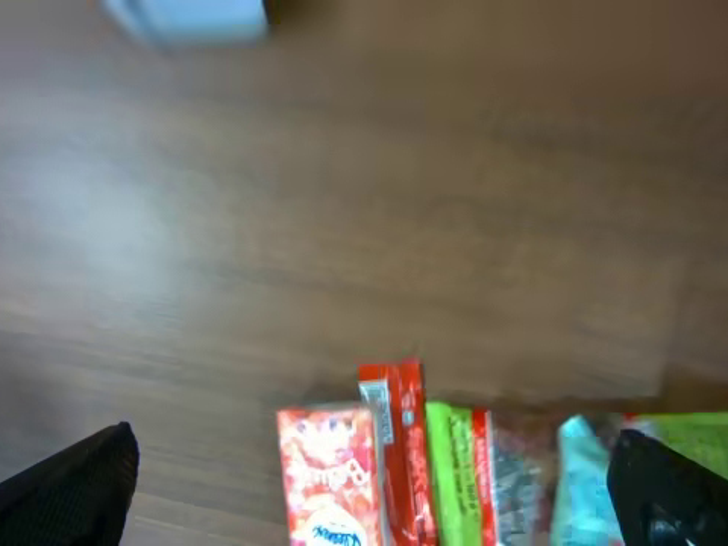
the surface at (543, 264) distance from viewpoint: 11 inches
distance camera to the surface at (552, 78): 11 inches
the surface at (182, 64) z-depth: 12 inches
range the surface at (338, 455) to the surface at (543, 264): 6 inches
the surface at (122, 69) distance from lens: 12 inches
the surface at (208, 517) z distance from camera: 11 inches
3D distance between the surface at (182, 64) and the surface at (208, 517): 11 inches
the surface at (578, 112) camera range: 11 inches
